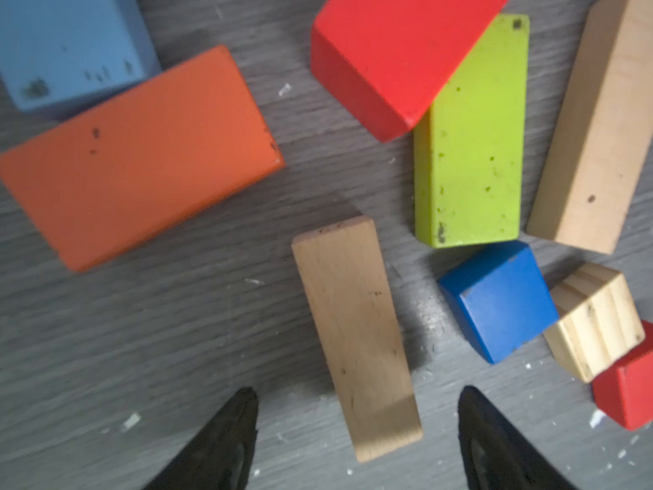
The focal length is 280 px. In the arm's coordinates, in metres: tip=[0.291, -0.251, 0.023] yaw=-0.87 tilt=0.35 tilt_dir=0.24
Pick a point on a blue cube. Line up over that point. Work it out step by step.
Blue cube: pixel (495, 290)
Where the gripper would land: (352, 406)
Offset right in the image: about 0.046 m
Offset up in the image: about 0.036 m
Image right, in the arm's axes = (cos(yaw), sin(yaw)) = (cos(-0.87), sin(-0.87)) = (0.645, -0.764)
Image up, in the arm's axes = (-sin(yaw), cos(yaw)) = (0.764, 0.645)
Move = offset right * image right + offset up * image up = 0.046 * (0.645, -0.764) + 0.036 * (0.764, 0.645) = (0.057, -0.012) m
New position = tip + move = (0.291, -0.251) + (0.057, -0.012) = (0.348, -0.263) m
Length of the move = sqrt(0.057^2 + (-0.012)^2) = 0.058 m
Lined up already (within 0.02 m)? 0.058 >= 0.02, so no
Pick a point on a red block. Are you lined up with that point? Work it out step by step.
Red block: pixel (639, 388)
Where the gripper would land: (352, 406)
Offset right in the image: about 0.114 m
Offset up in the image: about -0.006 m (as if seen from straight overhead; perspective puts the point's pixel above the landing spot)
Image right, in the arm's axes = (cos(yaw), sin(yaw)) = (cos(-0.87), sin(-0.87)) = (0.645, -0.764)
Image up, in the arm's axes = (-sin(yaw), cos(yaw)) = (0.764, 0.645)
Move = offset right * image right + offset up * image up = 0.114 * (0.645, -0.764) + (-0.006) * (0.764, 0.645) = (0.069, -0.091) m
New position = tip + move = (0.291, -0.251) + (0.069, -0.091) = (0.360, -0.342) m
Length of the move = sqrt(0.069^2 + (-0.091)^2) = 0.114 m
Lined up (within 0.02 m)? 0.114 >= 0.02, so no
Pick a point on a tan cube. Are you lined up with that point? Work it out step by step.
Tan cube: pixel (596, 332)
Where the gripper would land: (352, 406)
Offset right in the image: about 0.090 m
Offset up in the image: about 0.018 m
Image right, in the arm's axes = (cos(yaw), sin(yaw)) = (cos(-0.87), sin(-0.87)) = (0.645, -0.764)
Image up, in the arm's axes = (-sin(yaw), cos(yaw)) = (0.764, 0.645)
Move = offset right * image right + offset up * image up = 0.090 * (0.645, -0.764) + 0.018 * (0.764, 0.645) = (0.072, -0.057) m
New position = tip + move = (0.291, -0.251) + (0.072, -0.057) = (0.363, -0.308) m
Length of the move = sqrt(0.072^2 + (-0.057)^2) = 0.092 m
Lined up (within 0.02 m)? 0.092 >= 0.02, so no
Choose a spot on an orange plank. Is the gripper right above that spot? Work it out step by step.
Orange plank: pixel (125, 170)
Where the gripper would land: (352, 406)
Offset right in the image: about -0.057 m
Offset up in the image: about 0.070 m
Image right, in the arm's axes = (cos(yaw), sin(yaw)) = (cos(-0.87), sin(-0.87)) = (0.645, -0.764)
Image up, in the arm's axes = (-sin(yaw), cos(yaw)) = (0.764, 0.645)
Move = offset right * image right + offset up * image up = -0.057 * (0.645, -0.764) + 0.070 * (0.764, 0.645) = (0.017, 0.089) m
New position = tip + move = (0.291, -0.251) + (0.017, 0.089) = (0.308, -0.162) m
Length of the move = sqrt(0.017^2 + 0.089^2) = 0.091 m
Lined up (within 0.02 m)? 0.091 >= 0.02, so no
